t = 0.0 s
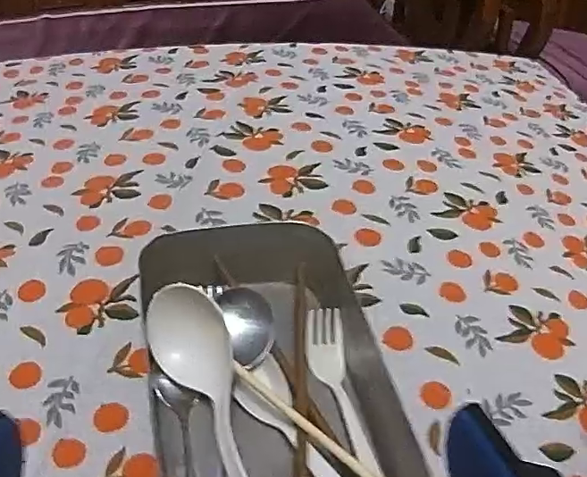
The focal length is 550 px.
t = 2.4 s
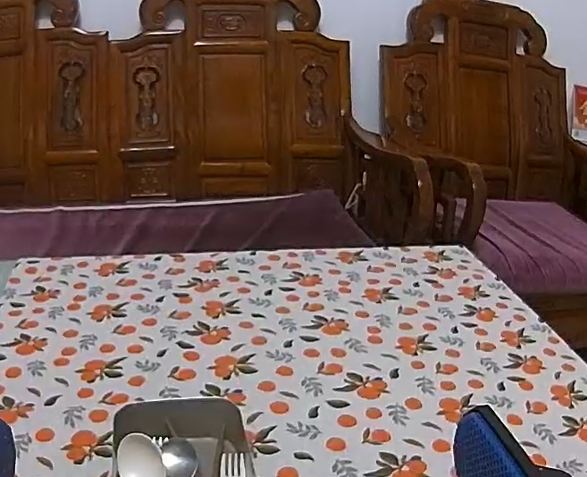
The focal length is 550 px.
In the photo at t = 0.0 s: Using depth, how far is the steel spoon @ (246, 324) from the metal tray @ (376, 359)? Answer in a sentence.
Measured in 3D, the distance from the steel spoon @ (246, 324) to the metal tray @ (376, 359) is 0.078 metres.
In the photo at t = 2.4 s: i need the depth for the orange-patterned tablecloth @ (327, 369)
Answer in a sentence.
From the look of it, the orange-patterned tablecloth @ (327, 369) is 0.666 metres from the camera.
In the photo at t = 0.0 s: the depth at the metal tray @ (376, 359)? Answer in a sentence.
The metal tray @ (376, 359) is at a depth of 0.289 metres.
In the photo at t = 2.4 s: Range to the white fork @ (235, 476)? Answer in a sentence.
The distance from the camera to the white fork @ (235, 476) is 0.481 metres.
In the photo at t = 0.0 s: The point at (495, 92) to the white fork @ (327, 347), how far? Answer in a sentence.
The real-world distance between the point at (495, 92) and the white fork @ (327, 347) is approximately 0.519 metres.
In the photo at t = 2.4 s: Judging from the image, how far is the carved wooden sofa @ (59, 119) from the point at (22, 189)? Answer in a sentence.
The 3D distance between the carved wooden sofa @ (59, 119) and the point at (22, 189) comes to 0.232 metres.
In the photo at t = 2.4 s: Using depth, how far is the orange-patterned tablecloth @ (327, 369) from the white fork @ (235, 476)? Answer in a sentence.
The distance separating the orange-patterned tablecloth @ (327, 369) and the white fork @ (235, 476) is roughly 0.217 metres.
